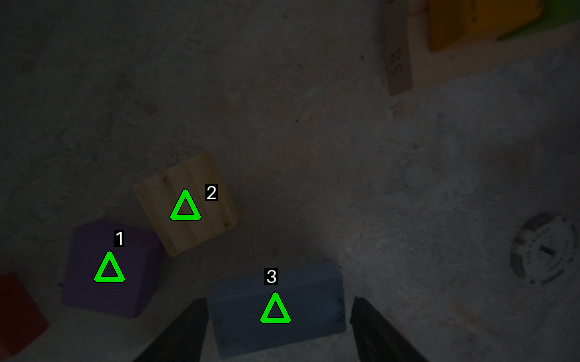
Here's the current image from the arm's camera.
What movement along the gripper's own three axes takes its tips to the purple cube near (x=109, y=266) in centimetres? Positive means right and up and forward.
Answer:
[-6.5, +2.8, -0.2]
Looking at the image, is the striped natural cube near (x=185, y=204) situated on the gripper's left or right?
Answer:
left
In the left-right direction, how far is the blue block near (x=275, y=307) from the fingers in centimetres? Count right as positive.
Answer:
-0.1
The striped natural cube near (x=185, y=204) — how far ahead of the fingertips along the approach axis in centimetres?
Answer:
0.8
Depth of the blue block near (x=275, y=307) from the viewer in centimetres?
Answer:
9.0
